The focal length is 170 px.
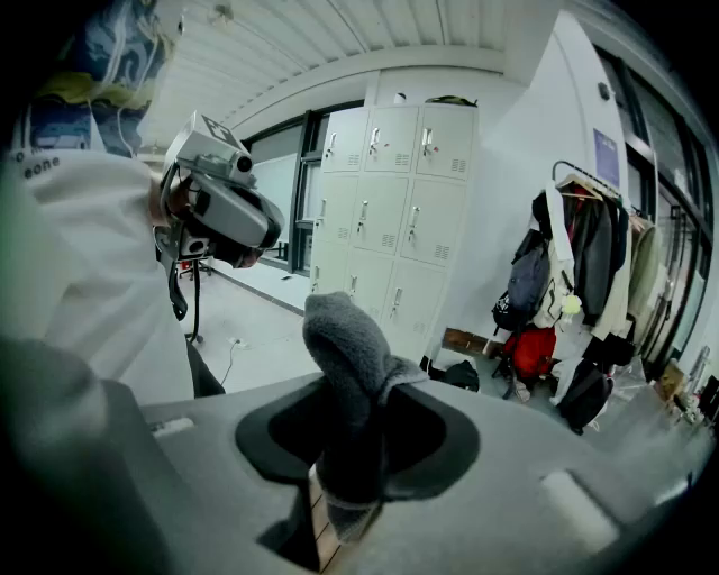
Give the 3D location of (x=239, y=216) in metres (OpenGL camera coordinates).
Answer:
(-0.095, 0.058, -0.113)

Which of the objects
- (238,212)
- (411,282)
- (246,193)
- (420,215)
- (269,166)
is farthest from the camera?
(269,166)

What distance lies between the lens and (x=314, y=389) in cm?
7.8

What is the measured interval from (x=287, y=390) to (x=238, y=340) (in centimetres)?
169.9

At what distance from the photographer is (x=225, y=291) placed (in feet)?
6.976

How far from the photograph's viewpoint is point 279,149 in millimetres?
2122

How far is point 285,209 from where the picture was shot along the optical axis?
2303 millimetres

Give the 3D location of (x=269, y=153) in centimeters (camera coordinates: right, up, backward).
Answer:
(-152.5, 229.1, -222.4)

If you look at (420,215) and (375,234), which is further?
(375,234)

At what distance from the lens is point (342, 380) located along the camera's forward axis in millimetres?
84

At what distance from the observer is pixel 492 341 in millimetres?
1089

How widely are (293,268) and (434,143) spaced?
223.4 centimetres

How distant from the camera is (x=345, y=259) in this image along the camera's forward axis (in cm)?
105.9

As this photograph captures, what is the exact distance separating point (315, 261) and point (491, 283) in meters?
1.281

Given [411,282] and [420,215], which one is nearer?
[420,215]

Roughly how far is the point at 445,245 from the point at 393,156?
555mm

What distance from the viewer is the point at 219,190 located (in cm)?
10.1

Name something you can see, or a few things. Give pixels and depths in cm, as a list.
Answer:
- grey cloth (343, 348): 8.5 cm
